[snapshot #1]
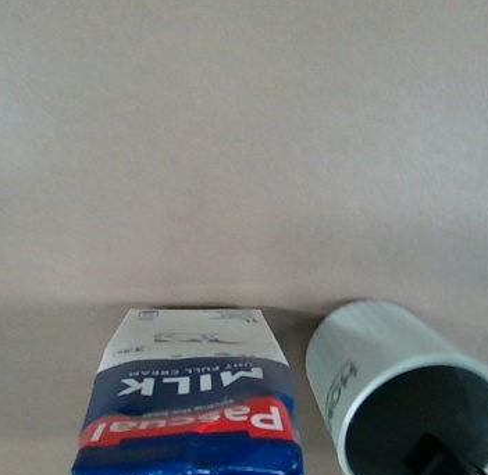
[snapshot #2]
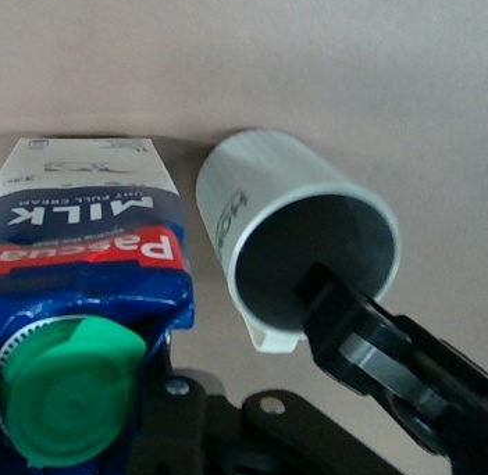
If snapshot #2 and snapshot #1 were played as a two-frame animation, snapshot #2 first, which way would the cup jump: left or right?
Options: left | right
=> right
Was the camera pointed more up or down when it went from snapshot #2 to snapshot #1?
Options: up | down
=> up
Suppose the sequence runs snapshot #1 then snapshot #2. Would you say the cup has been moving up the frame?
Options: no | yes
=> yes
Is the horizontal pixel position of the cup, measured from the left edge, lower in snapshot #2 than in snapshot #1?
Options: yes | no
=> yes
